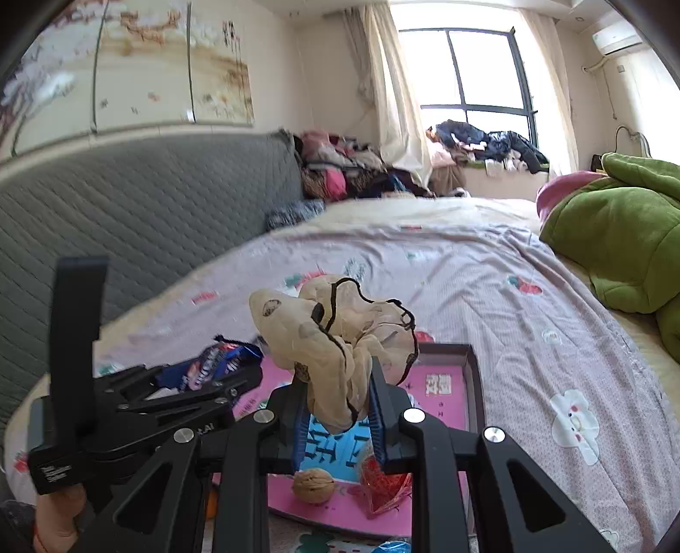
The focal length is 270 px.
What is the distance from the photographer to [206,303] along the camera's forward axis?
0.55 m

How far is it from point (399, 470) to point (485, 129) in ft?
11.45

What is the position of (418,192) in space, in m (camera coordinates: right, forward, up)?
(0.638, 2.031, 0.688)

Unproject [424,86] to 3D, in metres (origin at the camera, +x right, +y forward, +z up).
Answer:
(1.015, 2.509, 2.322)

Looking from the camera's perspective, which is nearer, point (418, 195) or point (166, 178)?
point (166, 178)

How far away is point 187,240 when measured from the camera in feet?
2.82

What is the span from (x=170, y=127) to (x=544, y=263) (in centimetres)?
153.0

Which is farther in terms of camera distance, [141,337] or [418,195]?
[418,195]

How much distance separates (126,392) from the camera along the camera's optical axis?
123 mm

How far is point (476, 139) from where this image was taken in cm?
229.1

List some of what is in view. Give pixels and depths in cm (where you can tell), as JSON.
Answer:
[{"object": "walnut", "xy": [313, 485], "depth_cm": 15.8}, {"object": "red wrapped sweet", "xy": [384, 483], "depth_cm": 14.1}, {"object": "cream fabric scrunchie", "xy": [338, 332]}]

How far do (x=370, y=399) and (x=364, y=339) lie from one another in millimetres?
31

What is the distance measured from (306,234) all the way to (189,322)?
52.9 cm

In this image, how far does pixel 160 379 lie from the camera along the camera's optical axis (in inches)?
6.20

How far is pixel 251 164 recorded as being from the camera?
1260mm

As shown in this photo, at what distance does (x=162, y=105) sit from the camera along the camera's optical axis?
864mm

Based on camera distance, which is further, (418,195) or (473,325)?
(418,195)

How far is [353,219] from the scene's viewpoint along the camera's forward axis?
3.747 feet
